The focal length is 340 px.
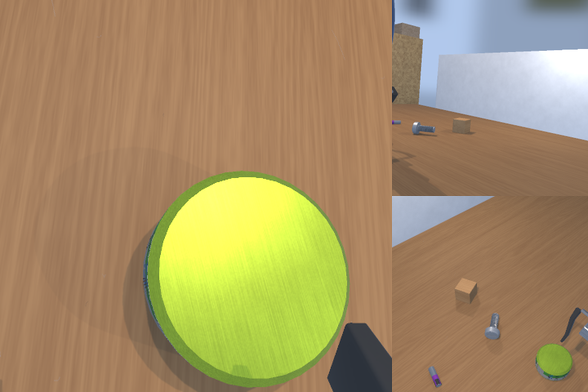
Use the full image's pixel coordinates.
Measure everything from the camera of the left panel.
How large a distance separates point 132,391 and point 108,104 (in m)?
0.138

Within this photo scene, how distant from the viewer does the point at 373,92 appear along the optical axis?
21.5 cm

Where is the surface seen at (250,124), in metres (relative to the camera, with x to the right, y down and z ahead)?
(0.030, -0.039, 0.192)

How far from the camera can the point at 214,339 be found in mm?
127

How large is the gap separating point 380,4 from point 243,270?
8.20 inches

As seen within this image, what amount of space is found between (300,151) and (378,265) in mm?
72

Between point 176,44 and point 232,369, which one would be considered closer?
point 232,369

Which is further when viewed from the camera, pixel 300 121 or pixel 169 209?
pixel 300 121

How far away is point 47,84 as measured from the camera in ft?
0.565

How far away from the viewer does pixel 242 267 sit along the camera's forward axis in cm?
13.6

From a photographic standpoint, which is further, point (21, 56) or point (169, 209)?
point (21, 56)

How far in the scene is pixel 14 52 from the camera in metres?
0.172

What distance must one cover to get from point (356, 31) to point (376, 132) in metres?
0.068

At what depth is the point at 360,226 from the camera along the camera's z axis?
7.55 inches

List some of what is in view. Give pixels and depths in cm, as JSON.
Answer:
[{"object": "can", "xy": [246, 278], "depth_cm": 13.5}]

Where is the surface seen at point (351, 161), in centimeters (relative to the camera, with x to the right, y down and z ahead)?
(8.7, -1.9, 20.0)

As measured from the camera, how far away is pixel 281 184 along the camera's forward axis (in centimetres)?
14.8

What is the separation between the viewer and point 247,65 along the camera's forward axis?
20.1 centimetres
